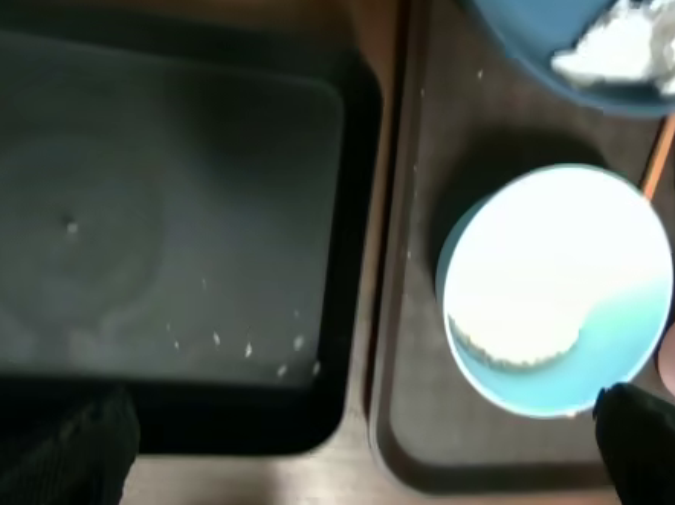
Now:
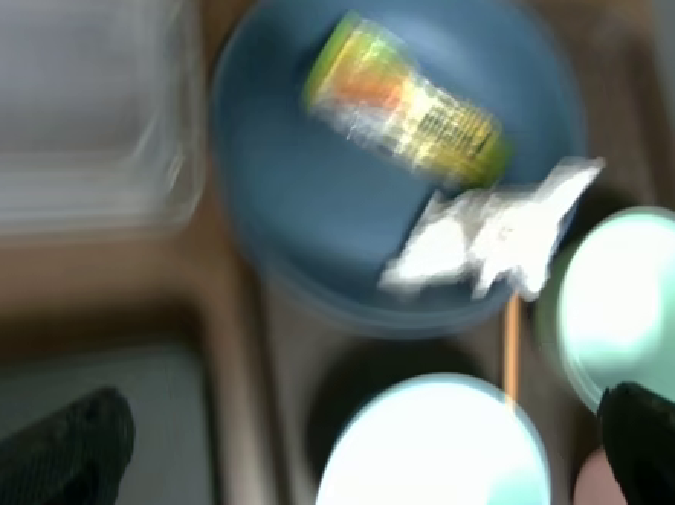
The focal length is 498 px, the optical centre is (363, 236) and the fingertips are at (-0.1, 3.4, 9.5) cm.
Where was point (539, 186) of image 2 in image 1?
out of view
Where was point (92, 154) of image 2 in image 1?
out of view
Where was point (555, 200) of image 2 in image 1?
out of view
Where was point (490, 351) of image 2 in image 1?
[638, 163]
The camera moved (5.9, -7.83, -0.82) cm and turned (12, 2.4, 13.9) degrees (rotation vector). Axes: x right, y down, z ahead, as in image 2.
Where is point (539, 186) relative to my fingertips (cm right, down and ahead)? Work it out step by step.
Same point in image 1: out of view, so can't triangulate
Depth by eye ~ 23.9 cm
Right of the camera = (x - centre x) * depth / focal length = (539 - 363) * 23.9 / 498 = 8.4 cm
Down from the camera = (y - centre y) * depth / focal length = (186 - 236) * 23.9 / 498 = -2.4 cm
From the fingertips = (right, down, depth) - fingertips = (8.4, -2.4, 23.9) - (-0.1, 3.4, 9.5) = (8.5, -5.8, 14.4) cm
Is that point where the fingertips would close? no
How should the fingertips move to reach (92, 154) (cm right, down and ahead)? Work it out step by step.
Same point in image 1: out of view, so can't triangulate
Depth by eye ~ 26.1 cm
Right of the camera = (x - centre x) * depth / focal length = (92 - 363) * 26.1 / 498 = -14.2 cm
Down from the camera = (y - centre y) * depth / focal length = (154 - 236) * 26.1 / 498 = -4.3 cm
From the fingertips = (right, down, depth) - fingertips = (-14.2, -4.3, 26.1) - (-0.1, 3.4, 9.5) = (-14.1, -7.7, 16.6) cm
Is that point where the fingertips would close? no
